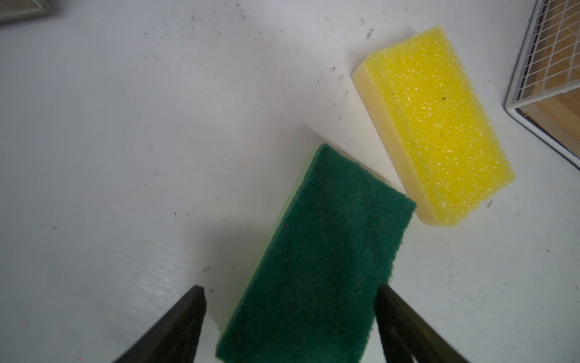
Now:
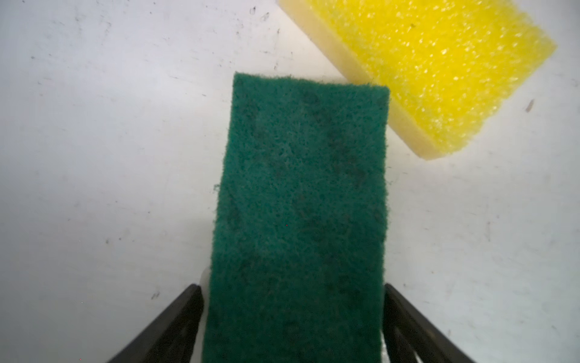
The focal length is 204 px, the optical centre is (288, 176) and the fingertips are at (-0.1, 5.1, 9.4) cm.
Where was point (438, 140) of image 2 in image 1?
[440, 216]
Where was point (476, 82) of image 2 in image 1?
[470, 185]
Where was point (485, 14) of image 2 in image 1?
[482, 142]
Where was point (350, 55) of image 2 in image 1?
[397, 138]
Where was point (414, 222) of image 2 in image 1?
[407, 262]
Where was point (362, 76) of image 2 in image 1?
[400, 155]
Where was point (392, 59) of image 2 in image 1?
[425, 153]
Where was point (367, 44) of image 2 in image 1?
[413, 137]
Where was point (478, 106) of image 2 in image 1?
[468, 201]
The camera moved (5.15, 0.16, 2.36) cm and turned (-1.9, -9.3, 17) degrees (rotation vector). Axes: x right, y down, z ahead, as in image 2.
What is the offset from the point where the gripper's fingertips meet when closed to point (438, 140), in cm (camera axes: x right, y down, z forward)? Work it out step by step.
In image 1: (440, 216)
Lens distortion: small
With the camera's turn undone = (440, 216) rotated by (1.9, 9.3, -17) degrees = (504, 156)
Parallax in x = 504 - 438 = 66 px
Pixels from centre = 504 - 288 = 216 px
Depth = (focal length * move right - pixels from centre * move ahead) / parallax = (204 * 5.15 - 216 * 2.36) / 66 = (1050.6 - 509.76) / 66 = 540.84 / 66 = 8.2 cm
Right of the camera = (x - centre x) * depth / focal length = (438 - 288) * 8.2 / 204 = 6.0 cm
Down from the camera = (y - centre y) * depth / focal length = (140 - 176) * 8.2 / 204 = -1.4 cm
From the fingertips = (right, down, depth) - fingertips = (6.0, -1.4, 8.2) - (-0.1, 5.1, 9.4) = (6.1, -6.5, -1.2) cm
Between the fingers? no
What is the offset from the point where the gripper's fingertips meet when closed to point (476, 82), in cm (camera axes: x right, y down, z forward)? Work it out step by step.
In image 1: (470, 185)
Lens distortion: small
With the camera's turn undone = (470, 185) rotated by (1.9, 9.3, -17) degrees = (533, 110)
Parallax in x = 533 - 476 = 57 px
Pixels from centre = 533 - 288 = 245 px
Depth = (focal length * move right - pixels from centre * move ahead) / parallax = (204 * 5.15 - 245 * 2.36) / 57 = (1050.6 - 578.2) / 57 = 472.4 / 57 = 8.3 cm
Right of the camera ~ 7.6 cm
Down from the camera ~ -3.6 cm
From the fingertips = (right, down, depth) - fingertips = (7.6, -3.6, 8.3) - (-0.1, 5.1, 9.4) = (7.7, -8.7, -1.1) cm
Between the fingers? no
